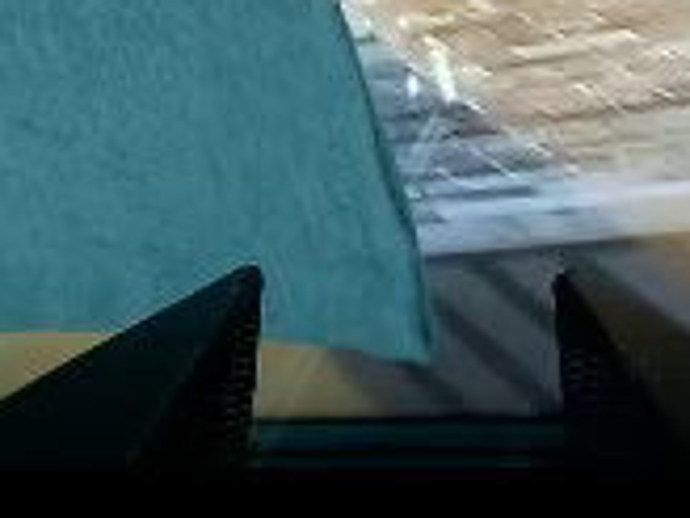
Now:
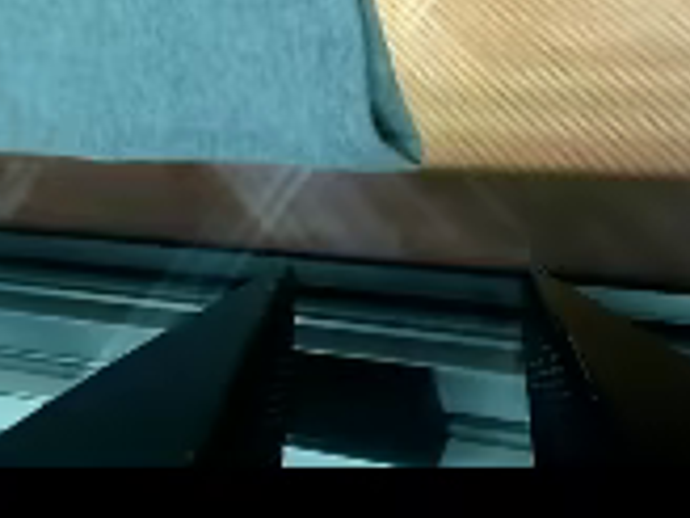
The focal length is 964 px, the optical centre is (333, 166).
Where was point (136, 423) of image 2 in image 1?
on the gripper
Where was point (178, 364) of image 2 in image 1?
on the gripper
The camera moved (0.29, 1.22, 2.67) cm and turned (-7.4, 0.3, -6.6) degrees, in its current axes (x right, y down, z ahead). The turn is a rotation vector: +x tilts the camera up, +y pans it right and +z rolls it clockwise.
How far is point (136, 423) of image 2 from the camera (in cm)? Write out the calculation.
Same point in image 1: it moves with the camera, so can't triangulate
Depth ≈ 11.2 cm
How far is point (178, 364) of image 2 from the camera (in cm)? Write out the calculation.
Same point in image 1: it moves with the camera, so can't triangulate
Depth ≈ 12.9 cm
